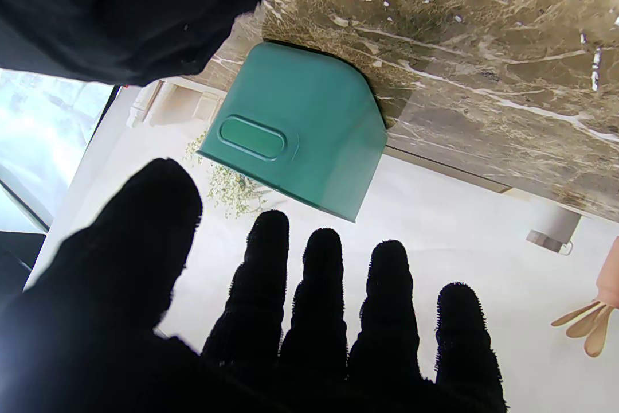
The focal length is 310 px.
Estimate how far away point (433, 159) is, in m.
0.518
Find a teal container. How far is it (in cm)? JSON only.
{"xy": [297, 133], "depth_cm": 30.5}
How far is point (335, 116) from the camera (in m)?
0.312
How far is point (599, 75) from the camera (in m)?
0.182
